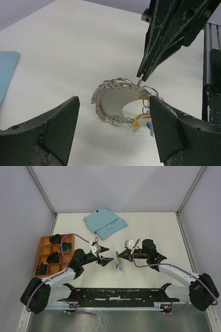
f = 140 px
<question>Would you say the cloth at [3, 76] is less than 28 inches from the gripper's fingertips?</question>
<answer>Yes</answer>
